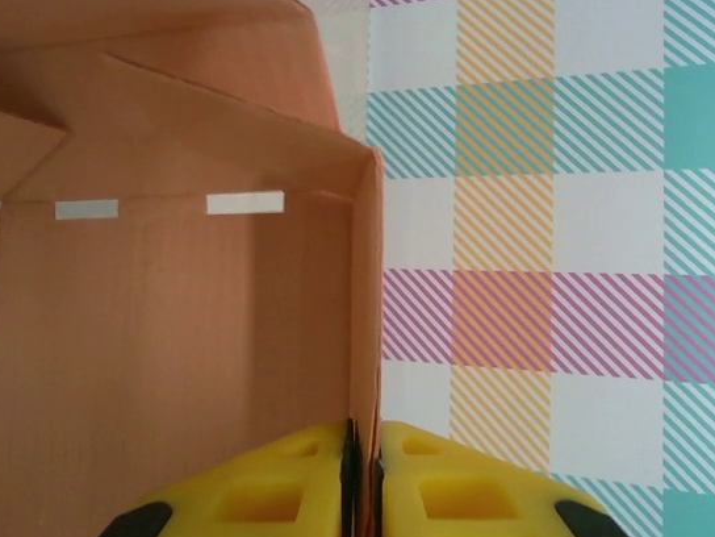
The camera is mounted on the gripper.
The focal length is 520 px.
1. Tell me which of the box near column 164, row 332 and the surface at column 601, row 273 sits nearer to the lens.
The box near column 164, row 332
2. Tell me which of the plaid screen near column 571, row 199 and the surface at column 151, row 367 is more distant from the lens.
The plaid screen near column 571, row 199
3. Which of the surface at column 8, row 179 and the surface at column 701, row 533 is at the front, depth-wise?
The surface at column 8, row 179
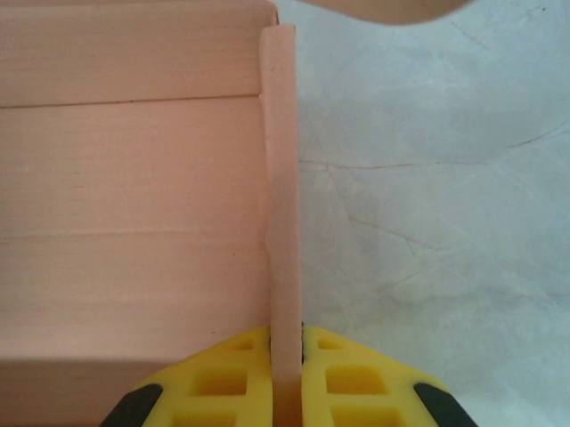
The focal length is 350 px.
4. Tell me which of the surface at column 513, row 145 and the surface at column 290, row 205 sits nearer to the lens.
The surface at column 290, row 205
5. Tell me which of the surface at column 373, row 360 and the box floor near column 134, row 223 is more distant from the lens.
The box floor near column 134, row 223
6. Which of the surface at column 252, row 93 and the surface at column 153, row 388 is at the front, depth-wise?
The surface at column 153, row 388
